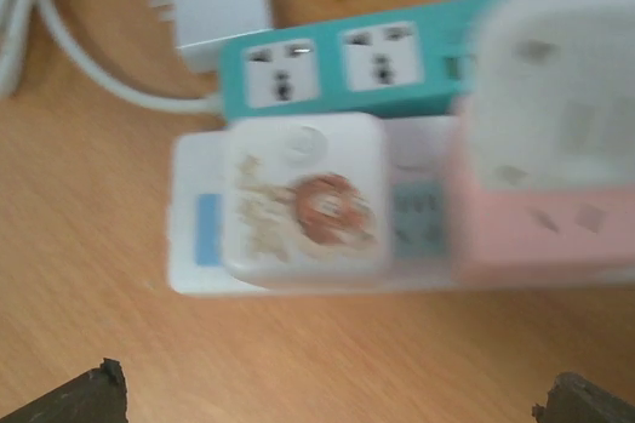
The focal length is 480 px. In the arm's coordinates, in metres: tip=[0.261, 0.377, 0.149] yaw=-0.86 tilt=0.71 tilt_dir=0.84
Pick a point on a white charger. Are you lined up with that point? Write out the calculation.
White charger: pixel (599, 72)
Spot straight below the gripper: (365, 371)
Offset right in the picture ≈ 0.061 m
Offset up in the picture ≈ 0.073 m
Picture right, in the arm's axes = (cos(yaw), sin(yaw)) = (cos(-0.86), sin(-0.86)) = (0.652, -0.758)
Picture up, in the arm's axes = (-sin(yaw), cos(yaw)) = (0.758, 0.652)
Move = offset right × picture right + offset up × picture up = 0.061 × (0.652, -0.758) + 0.073 × (0.758, 0.652) = (0.095, 0.001) m
Goal = tip + move = (0.261, 0.377) + (0.095, 0.001) = (0.356, 0.378) m
Length of the move = √(0.095² + 0.001²) = 0.095 m
Lined up (within 0.02 m)? 0.095 ≥ 0.02, so no
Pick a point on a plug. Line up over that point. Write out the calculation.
Plug: pixel (215, 5)
Spot straight below the gripper: (365, 371)
Offset right in the picture ≈ -0.074 m
Offset up in the picture ≈ 0.182 m
Picture right, in the arm's axes = (cos(yaw), sin(yaw)) = (cos(-0.86), sin(-0.86)) = (0.652, -0.758)
Picture up, in the arm's axes = (-sin(yaw), cos(yaw)) = (0.758, 0.652)
Move = offset right × picture right + offset up × picture up = -0.074 × (0.652, -0.758) + 0.182 × (0.758, 0.652) = (0.090, 0.175) m
Goal = tip + move = (0.261, 0.377) + (0.090, 0.175) = (0.351, 0.552) m
Length of the move = √(0.090² + 0.175²) = 0.197 m
Lined up before moving (within 0.02 m)? 0.197 ≥ 0.02, so no
